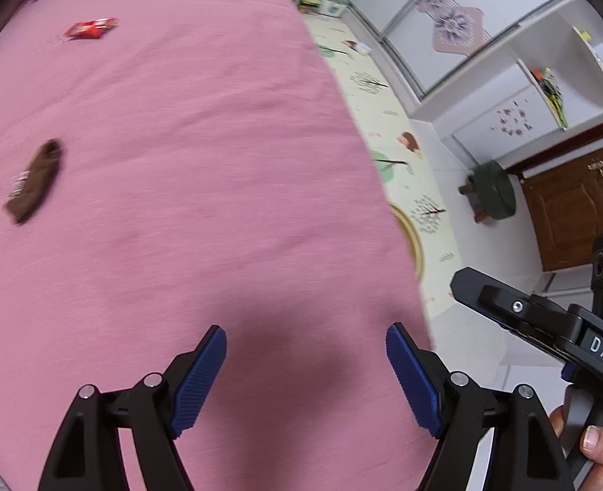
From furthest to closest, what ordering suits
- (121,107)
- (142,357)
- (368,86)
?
(368,86) → (121,107) → (142,357)

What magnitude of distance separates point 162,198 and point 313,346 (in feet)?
0.622

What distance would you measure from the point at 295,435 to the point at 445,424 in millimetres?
192

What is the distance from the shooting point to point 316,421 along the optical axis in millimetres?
202

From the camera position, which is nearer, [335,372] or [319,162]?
[335,372]

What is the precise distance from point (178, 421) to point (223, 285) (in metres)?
0.150

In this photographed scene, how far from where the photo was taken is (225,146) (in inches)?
9.20

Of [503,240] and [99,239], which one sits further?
[503,240]

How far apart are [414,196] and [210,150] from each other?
99.5 centimetres

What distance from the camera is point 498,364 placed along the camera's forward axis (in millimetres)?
1119

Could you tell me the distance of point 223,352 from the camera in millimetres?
108

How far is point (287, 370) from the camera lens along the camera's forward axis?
0.207 m

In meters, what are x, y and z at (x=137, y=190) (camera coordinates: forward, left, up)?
(0.195, 0.148, 0.053)

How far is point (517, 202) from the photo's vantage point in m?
1.577

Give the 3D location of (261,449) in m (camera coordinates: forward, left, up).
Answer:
(0.178, 0.038, -0.183)

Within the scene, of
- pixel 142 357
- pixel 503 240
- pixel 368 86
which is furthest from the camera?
pixel 503 240

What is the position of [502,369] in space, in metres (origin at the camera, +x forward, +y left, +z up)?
(1.078, -1.233, -0.732)

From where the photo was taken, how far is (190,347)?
184mm

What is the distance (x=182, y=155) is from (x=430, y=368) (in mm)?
249

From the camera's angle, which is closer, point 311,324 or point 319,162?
point 311,324

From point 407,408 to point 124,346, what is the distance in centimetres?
30.1

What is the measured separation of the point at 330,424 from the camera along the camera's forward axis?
0.205 meters

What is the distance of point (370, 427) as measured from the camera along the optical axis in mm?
218
